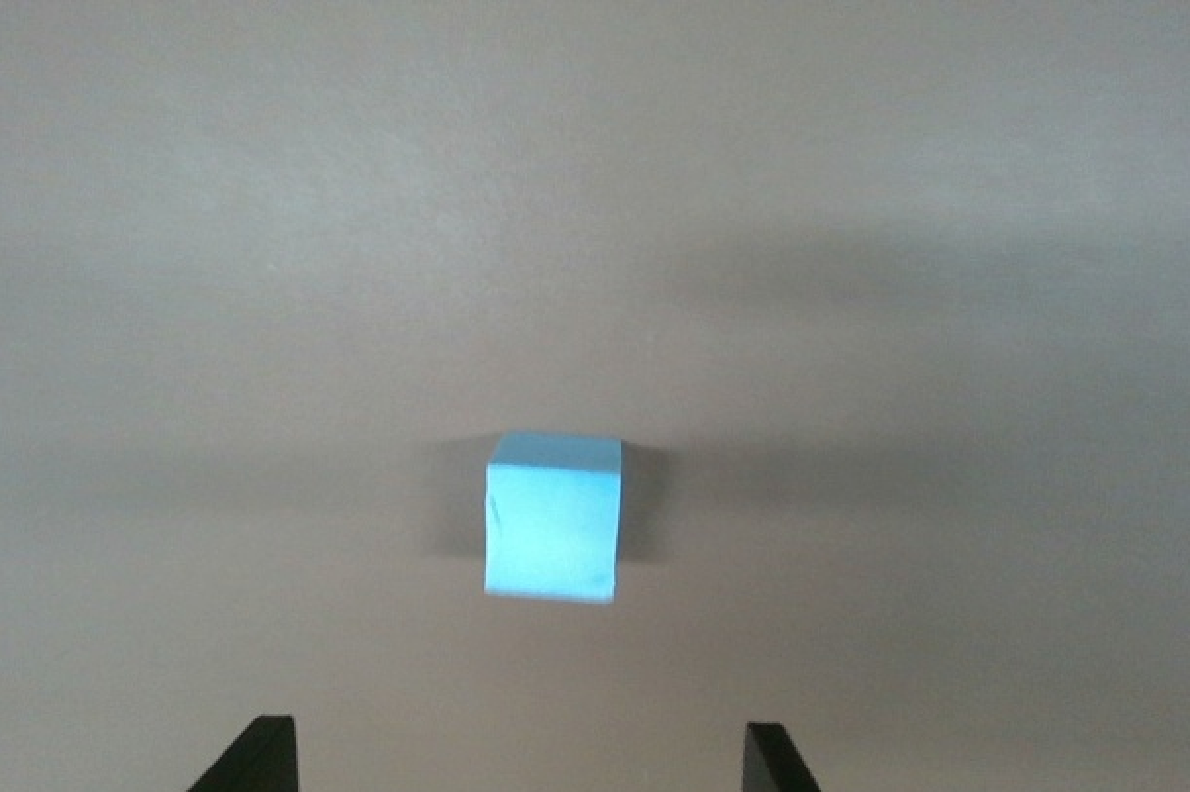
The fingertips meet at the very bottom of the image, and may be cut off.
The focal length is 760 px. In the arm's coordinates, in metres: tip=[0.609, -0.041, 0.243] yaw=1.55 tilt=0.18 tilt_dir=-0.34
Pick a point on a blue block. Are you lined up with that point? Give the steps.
Blue block: at (551, 504)
Where the gripper would land: (569, 510)
Offset right in the image ≈ -0.008 m
Offset up in the image ≈ 0.003 m
Image right, in the arm's axes = (cos(yaw), sin(yaw)) = (cos(1.55), sin(1.55)) = (0.021, 1.000)
Image up, in the arm's axes = (-sin(yaw), cos(yaw)) = (-1.000, 0.021)
Move = offset right × image right + offset up × image up = -0.008 × (0.021, 1.000) + 0.003 × (-1.000, 0.021) = (-0.003, -0.008) m
New position = tip + move = (0.609, -0.041) + (-0.003, -0.008) = (0.606, -0.049) m
Length of the move = √((-0.003)² + (-0.008)²) = 0.009 m
Lined up (within 0.02 m)? 0.009 < 0.02, so yes
